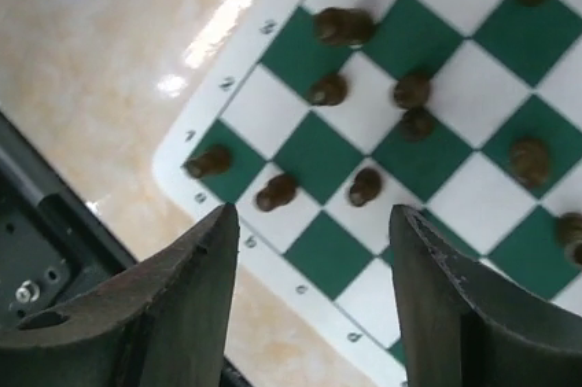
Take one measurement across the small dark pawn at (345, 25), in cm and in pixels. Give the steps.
Real span ~ 1.4 cm
Edge pixels: (345, 10), (345, 45)
Span in pixels = 45 - 10 = 35 px
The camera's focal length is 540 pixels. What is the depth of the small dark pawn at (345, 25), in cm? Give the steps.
Distance from the camera = focal length * real span / span in pixels = 540 * 1.4 / 35 = 21.6 cm
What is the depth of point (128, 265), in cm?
33.1
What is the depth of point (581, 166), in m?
0.24
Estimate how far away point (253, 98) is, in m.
0.28
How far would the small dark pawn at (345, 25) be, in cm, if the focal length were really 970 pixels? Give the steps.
Distance from the camera = focal length * real span / span in pixels = 970 * 1.4 / 35 = 38.8 cm
